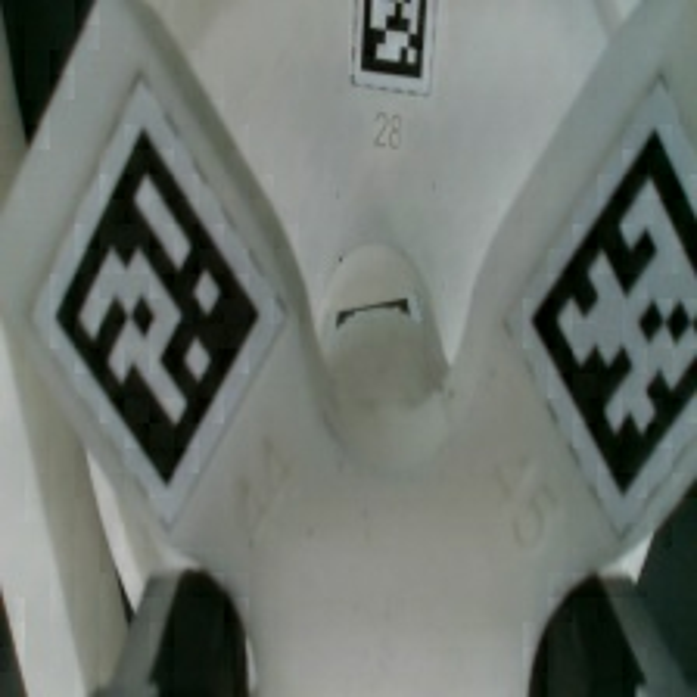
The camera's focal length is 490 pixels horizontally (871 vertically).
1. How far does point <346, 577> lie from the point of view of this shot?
approximately 7.1 cm
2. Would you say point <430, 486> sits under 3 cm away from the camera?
nope
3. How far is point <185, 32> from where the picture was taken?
approximately 15.8 cm
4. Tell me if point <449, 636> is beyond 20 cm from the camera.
nope
